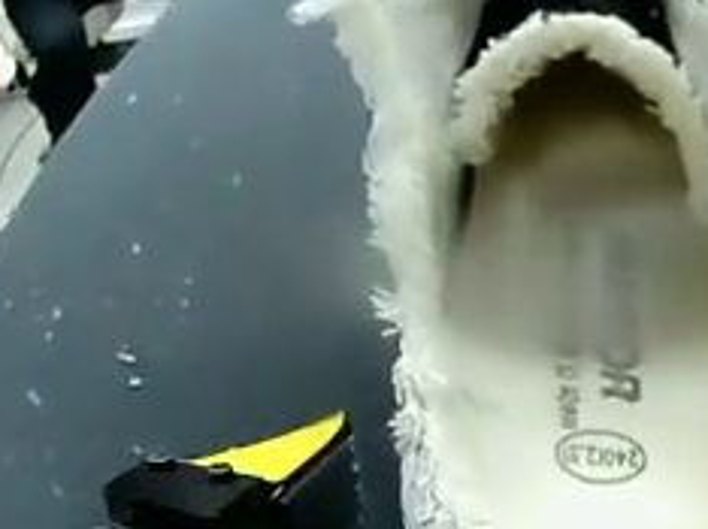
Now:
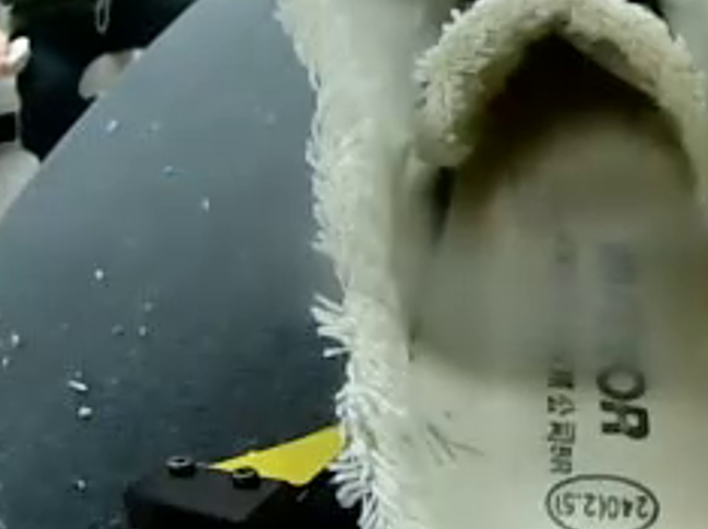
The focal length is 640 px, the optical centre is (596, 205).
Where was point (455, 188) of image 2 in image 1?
[476, 180]
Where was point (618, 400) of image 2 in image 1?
[616, 369]
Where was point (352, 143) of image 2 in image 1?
[404, 157]
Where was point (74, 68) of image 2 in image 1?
[77, 17]
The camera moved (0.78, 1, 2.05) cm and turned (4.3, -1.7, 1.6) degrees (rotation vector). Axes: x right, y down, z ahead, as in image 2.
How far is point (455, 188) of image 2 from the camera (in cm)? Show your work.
In image 1: (476, 180)
Lens distortion: small
With the camera's turn undone = (476, 180) rotated by (-4.3, 1.7, -1.6) degrees = (496, 231)
Shift in y = 231 − 188 = 43 px
Pixels from centre = 231 − 205 = 26 px
Depth = (focal length × move down − pixels from centre × move ahead) / shift = (640 × 1 − 26 × 2.05) / 43 = (640 − 53.3) / 43 = 586.7 / 43 = 13.6 cm
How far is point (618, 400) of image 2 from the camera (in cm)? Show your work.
In image 1: (616, 369)
Lens distortion: too large to triangulate
Depth by eye ≈ 10.7 cm
